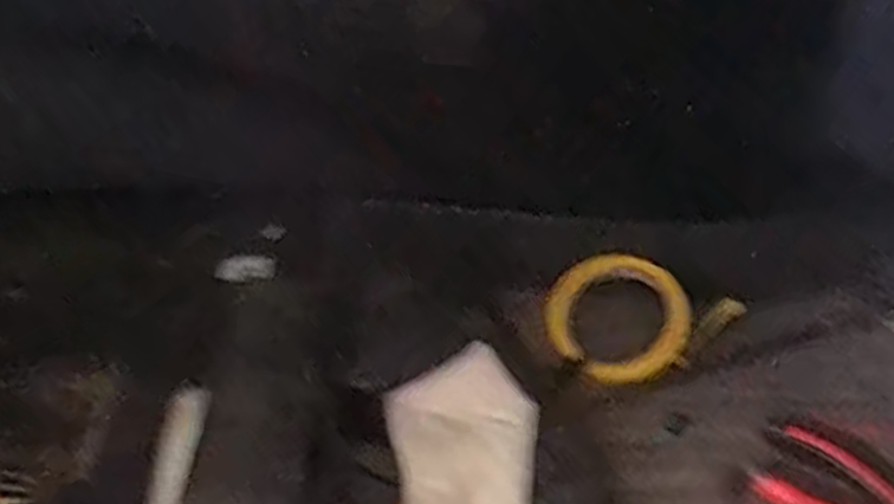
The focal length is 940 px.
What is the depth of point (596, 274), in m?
0.688
